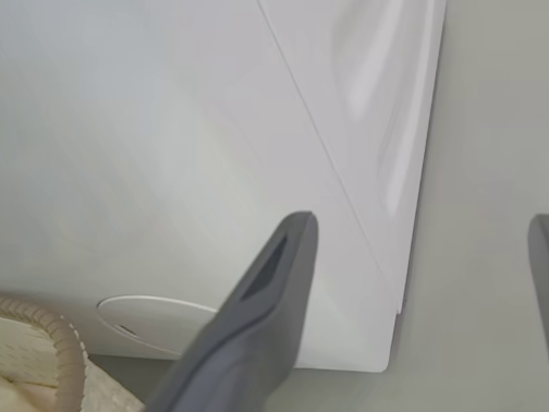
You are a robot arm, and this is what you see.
(1) the depth at the spot at pixel column 161, row 318? Answer in a sentence.
Solution: I'd say 34.0 centimeters.
(2) Depth of the basket @ column 59, row 344 from the viewer? Answer in a sentence.
Solution: The depth is 31.9 centimeters.
(3) Estimate how far from the lens the spot at pixel column 253, row 215 is. Answer in a sentence.
Solution: Its depth is about 21.9 centimeters.
